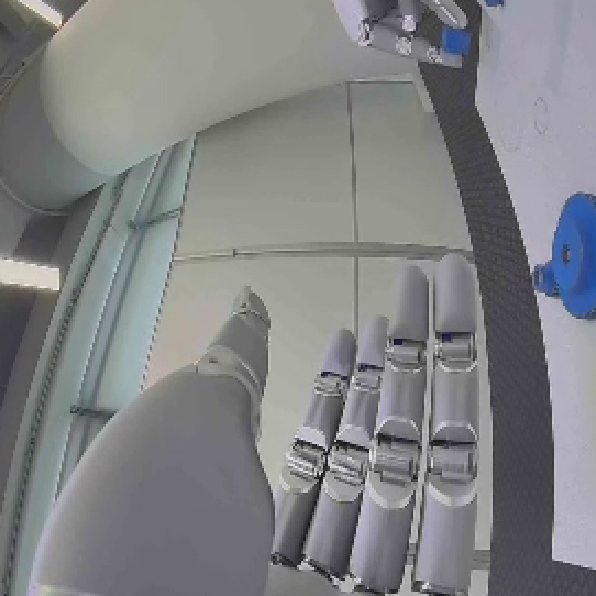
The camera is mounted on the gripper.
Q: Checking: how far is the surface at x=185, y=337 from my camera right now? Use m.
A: 1.047 meters
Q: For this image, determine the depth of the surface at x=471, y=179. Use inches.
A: 12.9 inches
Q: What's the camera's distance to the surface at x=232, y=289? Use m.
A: 1.065 meters
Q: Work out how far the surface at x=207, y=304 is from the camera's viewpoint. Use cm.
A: 107.0 centimeters
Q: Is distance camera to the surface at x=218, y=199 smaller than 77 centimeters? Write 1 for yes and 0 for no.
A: 0
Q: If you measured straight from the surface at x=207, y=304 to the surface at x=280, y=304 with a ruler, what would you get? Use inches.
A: 11.0 inches
